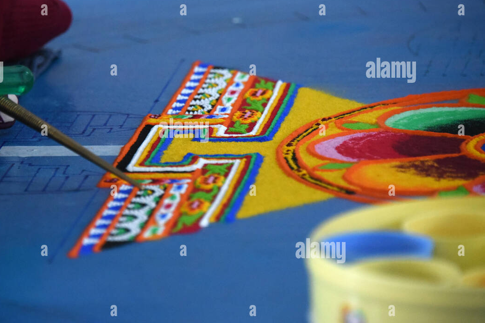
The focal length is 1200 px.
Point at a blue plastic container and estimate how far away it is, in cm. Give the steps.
Pixel: (382, 245)
Edges: (320, 239), (432, 245)
Size in pixels = √((432 - 320)² + (245 - 239)²) = 112 px
Physical size ≈ 8.3 cm
Distance = focal length · physical size / size in pixels = 1200 · 8.3 / 112 = 88.9 cm
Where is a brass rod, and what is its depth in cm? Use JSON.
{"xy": [38, 127], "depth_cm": 105.5}
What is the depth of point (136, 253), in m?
1.003
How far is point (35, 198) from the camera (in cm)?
111.7
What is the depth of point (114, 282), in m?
0.965
